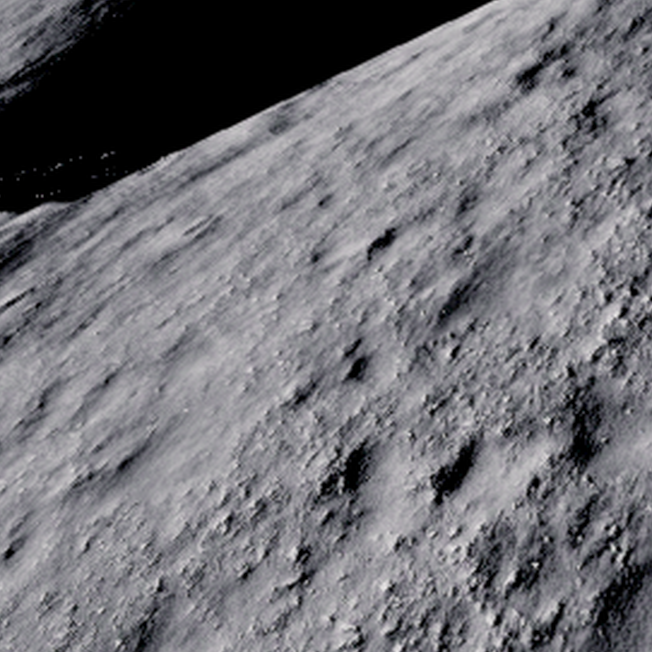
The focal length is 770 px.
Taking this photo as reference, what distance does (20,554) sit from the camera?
8927 mm

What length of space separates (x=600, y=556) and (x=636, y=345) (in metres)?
2.01

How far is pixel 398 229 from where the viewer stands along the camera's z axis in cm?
987

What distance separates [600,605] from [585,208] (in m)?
4.60

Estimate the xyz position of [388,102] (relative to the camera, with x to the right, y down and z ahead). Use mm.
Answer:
(1144, -3896, 13249)

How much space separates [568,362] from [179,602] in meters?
3.96

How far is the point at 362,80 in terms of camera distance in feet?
50.7

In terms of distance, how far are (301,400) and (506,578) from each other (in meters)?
3.36

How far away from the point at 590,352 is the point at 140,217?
10369 mm

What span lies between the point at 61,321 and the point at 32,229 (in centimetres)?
542

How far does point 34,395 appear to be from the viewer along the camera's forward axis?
11.6m

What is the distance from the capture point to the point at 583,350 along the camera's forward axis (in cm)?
663

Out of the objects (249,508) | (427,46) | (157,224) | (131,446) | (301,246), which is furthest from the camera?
(427,46)

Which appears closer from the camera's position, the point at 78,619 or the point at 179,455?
the point at 78,619

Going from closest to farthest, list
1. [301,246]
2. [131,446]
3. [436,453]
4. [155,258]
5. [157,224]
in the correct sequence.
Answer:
[436,453] < [131,446] < [301,246] < [155,258] < [157,224]

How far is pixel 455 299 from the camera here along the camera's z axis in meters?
8.15

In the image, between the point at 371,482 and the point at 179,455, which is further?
the point at 179,455

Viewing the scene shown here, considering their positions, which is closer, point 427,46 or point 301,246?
point 301,246

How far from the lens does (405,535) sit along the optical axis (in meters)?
6.27

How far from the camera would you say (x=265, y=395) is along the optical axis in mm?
8696

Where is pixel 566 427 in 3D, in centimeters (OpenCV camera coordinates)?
(200, 83, 613)

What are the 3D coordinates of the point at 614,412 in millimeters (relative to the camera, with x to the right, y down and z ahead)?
(2351, 706, 5953)

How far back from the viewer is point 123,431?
31.7 feet
